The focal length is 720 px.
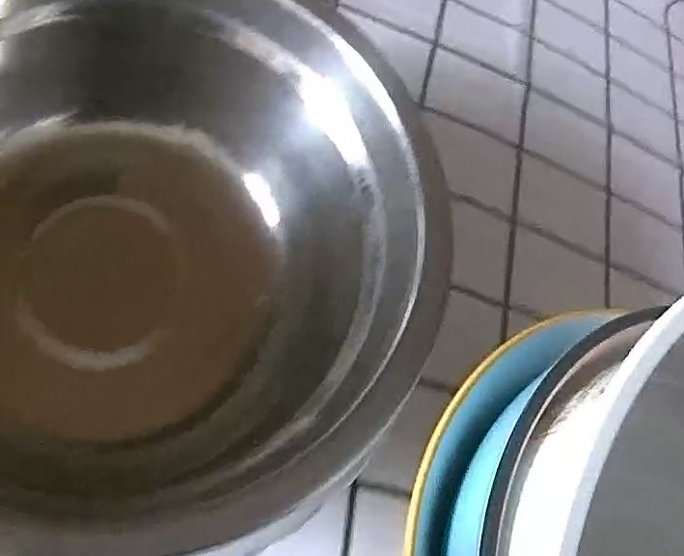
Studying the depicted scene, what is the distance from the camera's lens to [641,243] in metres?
0.306

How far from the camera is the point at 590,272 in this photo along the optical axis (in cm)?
28.7

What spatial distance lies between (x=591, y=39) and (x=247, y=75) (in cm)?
22.4

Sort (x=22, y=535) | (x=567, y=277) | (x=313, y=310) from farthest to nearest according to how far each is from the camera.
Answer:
(x=567, y=277) → (x=313, y=310) → (x=22, y=535)

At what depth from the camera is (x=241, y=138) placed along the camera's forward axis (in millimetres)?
228

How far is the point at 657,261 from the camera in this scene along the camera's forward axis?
30.6 cm

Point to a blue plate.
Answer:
(472,521)

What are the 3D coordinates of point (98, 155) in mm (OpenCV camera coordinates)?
(-78, -41, 218)

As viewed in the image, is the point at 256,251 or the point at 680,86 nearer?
the point at 256,251

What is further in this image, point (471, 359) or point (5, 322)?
point (471, 359)

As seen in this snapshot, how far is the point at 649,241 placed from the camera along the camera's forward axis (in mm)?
309

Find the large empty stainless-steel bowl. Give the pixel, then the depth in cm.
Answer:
[101, 252], 21.0 cm

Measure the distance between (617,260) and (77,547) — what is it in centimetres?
24.9

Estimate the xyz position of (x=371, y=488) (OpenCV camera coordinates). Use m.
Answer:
(0.008, 0.065, 0.216)

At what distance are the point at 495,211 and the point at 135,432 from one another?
0.536ft

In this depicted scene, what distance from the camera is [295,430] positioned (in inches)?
6.62

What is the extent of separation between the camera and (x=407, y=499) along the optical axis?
8.67 inches

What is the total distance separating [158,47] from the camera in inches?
8.42

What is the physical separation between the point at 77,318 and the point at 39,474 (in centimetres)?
4.7
